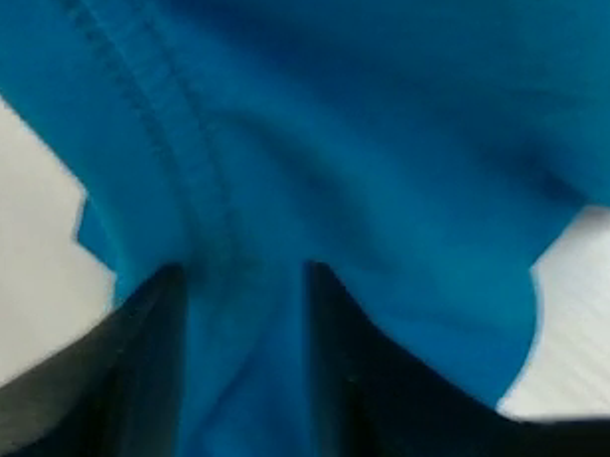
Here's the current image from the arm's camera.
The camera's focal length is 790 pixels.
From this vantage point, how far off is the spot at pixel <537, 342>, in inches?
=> 10.8 inches.
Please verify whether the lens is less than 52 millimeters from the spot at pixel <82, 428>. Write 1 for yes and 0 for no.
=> 0
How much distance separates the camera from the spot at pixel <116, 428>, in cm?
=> 8.4 centimeters.
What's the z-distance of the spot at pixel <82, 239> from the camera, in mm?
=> 324 millimeters.
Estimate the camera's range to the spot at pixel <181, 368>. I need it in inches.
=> 5.4 inches.
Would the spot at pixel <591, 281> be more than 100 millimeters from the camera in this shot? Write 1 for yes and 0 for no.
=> 1
